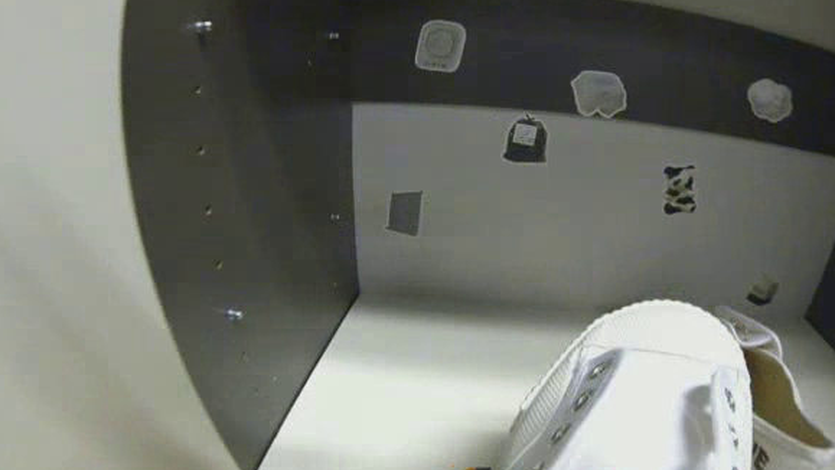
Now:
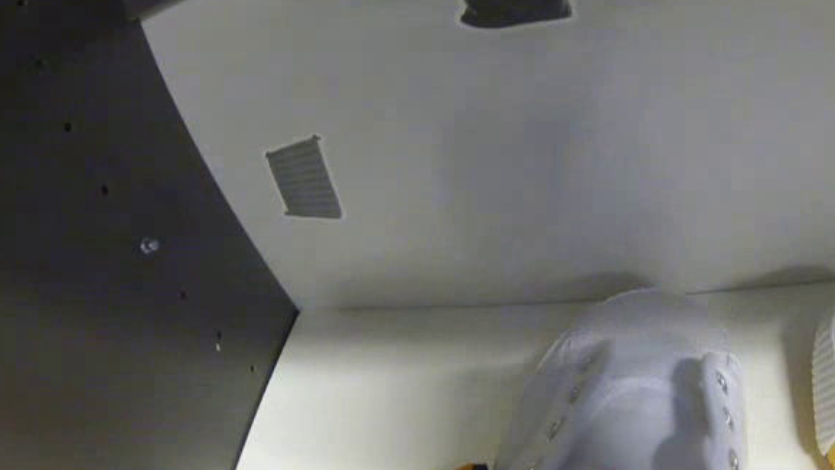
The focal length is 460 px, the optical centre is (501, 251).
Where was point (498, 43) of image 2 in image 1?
[515, 167]
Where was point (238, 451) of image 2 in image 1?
[332, 339]
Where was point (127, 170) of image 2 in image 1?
[343, 177]
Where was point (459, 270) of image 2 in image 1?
[466, 275]
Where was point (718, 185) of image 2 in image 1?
[599, 242]
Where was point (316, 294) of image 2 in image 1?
[377, 282]
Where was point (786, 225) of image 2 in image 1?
[635, 268]
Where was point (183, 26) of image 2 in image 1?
[376, 120]
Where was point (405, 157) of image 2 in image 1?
[461, 210]
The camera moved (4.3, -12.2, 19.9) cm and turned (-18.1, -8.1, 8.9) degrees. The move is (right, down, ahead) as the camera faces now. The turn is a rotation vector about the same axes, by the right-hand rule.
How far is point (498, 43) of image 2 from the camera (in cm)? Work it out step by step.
Same point in image 1: (515, 167)
Lens distortion: too large to triangulate
Depth by eye ≈ 14.2 cm
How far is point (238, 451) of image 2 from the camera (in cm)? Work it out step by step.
Same point in image 1: (332, 339)
Lens distortion: too large to triangulate
Depth by eye ≈ 16.8 cm
